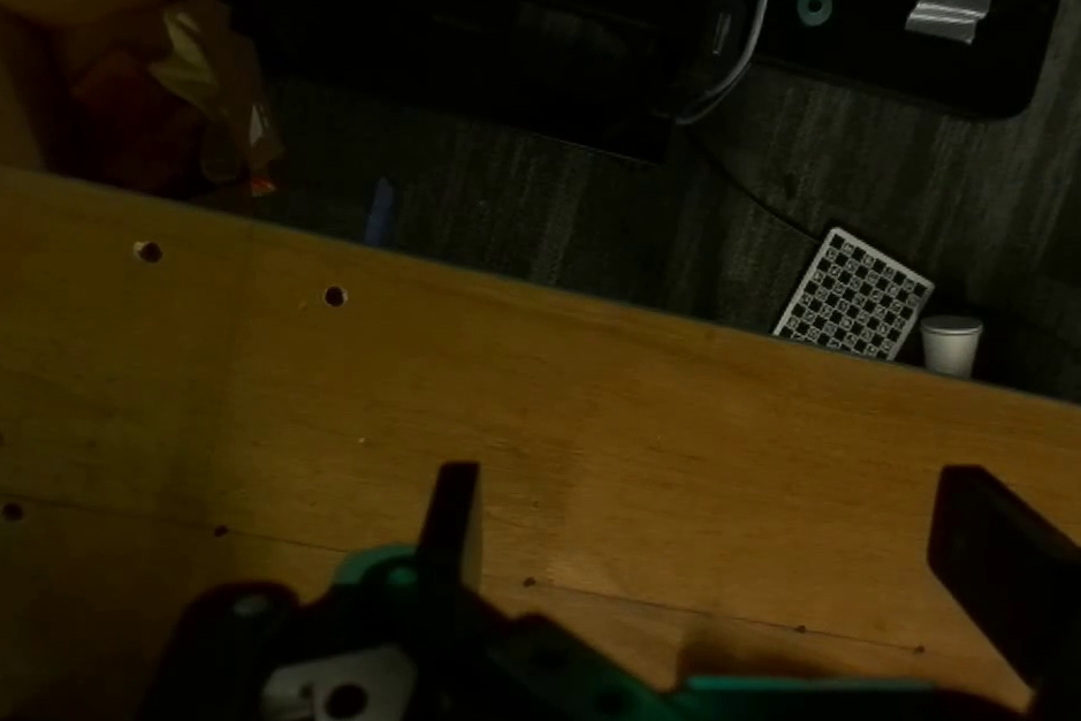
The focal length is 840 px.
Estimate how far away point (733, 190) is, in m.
1.370
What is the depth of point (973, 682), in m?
0.451
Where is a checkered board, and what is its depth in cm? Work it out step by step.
Location: (857, 294)
Opposite edges: (801, 278), (909, 337)
Span in the image = √((909 - 801)² + (337 - 278)²) = 123 px
Real span ≈ 21.5 cm
Depth = focal length · real span / span in the image = 840 · 21.5 / 123 = 146.8 cm
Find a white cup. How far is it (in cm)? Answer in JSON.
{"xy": [950, 344], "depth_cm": 135.5}
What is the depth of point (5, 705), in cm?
39.2
